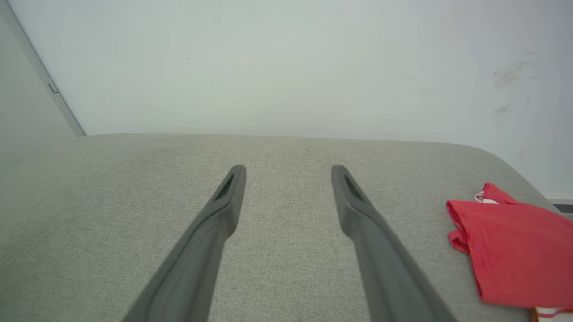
the surface at (130, 36) camera depth:
0.611 meters
the surface at (52, 154) z distance from camera:
0.524 meters
camera distance difference the surface at (88, 91) vs the surface at (247, 215):
0.433 meters
greater camera distance (the surface at (179, 141), the surface at (85, 274)):
the surface at (179, 141)
Euclidean the surface at (130, 36)–the surface at (85, 274):
0.639 meters
